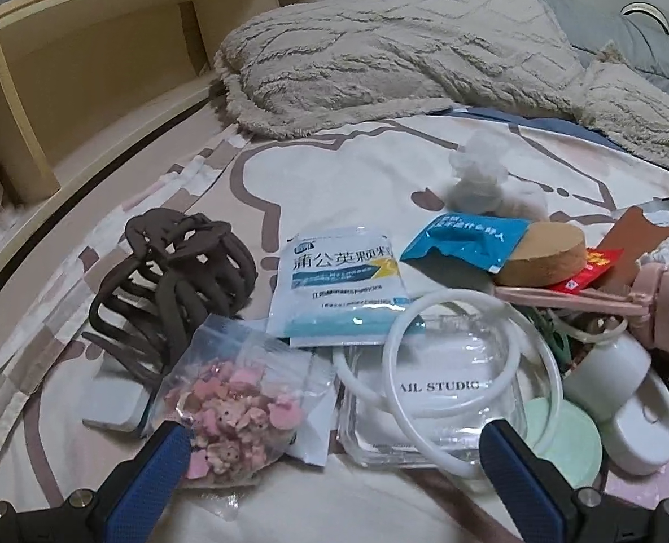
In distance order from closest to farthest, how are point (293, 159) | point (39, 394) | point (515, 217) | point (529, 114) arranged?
1. point (39, 394)
2. point (515, 217)
3. point (293, 159)
4. point (529, 114)

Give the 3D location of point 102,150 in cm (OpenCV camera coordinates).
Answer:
(-32.9, -19.0, 39.9)

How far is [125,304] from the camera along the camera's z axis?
0.457 feet

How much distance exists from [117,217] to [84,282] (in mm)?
80

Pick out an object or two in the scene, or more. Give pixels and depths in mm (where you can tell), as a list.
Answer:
- blue-and-white sachet (341, 283): 167 mm
- white ring (440, 390)
- green disc (567, 435): 105 mm
- beige fleece blanket (392, 46): 365 mm

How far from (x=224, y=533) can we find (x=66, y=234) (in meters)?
0.349

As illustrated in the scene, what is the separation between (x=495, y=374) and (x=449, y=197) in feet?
0.501

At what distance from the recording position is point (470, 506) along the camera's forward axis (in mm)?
99

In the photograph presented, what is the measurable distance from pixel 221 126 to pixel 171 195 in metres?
0.241

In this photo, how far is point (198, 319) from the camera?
0.126 m

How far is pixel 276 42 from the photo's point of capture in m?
0.363

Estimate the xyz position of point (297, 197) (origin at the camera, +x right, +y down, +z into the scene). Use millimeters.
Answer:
(-26, -55, 248)

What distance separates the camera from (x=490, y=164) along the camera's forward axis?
0.213 metres

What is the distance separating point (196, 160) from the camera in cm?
28.1

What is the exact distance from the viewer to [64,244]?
0.278 metres

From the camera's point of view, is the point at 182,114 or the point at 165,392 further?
the point at 182,114

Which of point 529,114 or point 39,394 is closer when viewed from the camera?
point 39,394

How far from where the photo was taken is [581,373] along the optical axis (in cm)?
11.3
